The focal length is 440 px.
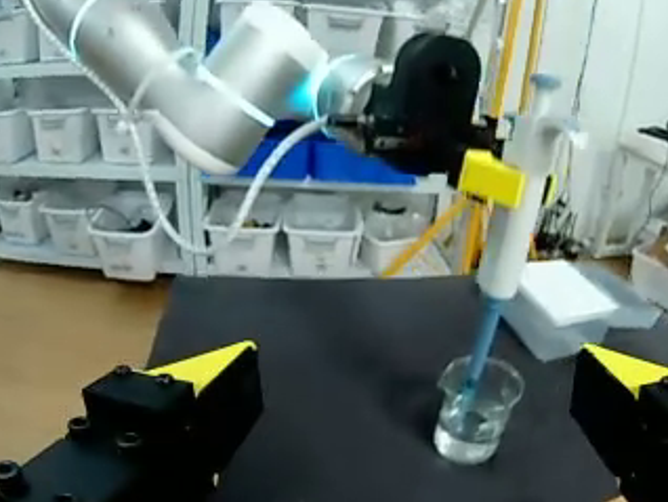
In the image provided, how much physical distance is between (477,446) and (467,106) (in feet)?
0.927

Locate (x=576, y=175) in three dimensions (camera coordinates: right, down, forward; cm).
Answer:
(149.7, -45.1, 243.0)

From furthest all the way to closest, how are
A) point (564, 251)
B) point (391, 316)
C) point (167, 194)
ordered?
point (564, 251)
point (167, 194)
point (391, 316)

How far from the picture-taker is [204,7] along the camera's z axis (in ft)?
4.544

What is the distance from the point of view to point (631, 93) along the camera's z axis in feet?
7.227

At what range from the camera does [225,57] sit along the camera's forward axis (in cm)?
38.5

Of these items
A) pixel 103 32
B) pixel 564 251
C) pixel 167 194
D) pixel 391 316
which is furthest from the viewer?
pixel 564 251

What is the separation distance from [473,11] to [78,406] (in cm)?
226.0

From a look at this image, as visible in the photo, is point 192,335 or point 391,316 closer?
point 192,335

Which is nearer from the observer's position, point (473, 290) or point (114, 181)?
point (473, 290)

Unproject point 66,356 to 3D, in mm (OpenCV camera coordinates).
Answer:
(-1019, 416, 1415)

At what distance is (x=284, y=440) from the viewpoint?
1.229 feet

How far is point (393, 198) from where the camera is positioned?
2173 mm

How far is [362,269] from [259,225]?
19.13 inches

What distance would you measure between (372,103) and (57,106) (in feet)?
7.258

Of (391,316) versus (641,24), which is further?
(641,24)

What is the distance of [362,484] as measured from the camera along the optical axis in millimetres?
336

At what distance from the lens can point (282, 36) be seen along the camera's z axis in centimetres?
37.9

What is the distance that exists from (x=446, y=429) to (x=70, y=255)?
6.357 feet

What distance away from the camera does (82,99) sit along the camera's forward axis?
1.898 metres

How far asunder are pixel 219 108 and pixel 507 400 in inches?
14.12

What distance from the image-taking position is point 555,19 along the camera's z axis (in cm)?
196.0

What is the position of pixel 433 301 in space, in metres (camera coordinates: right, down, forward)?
(0.133, 0.069, 0.589)
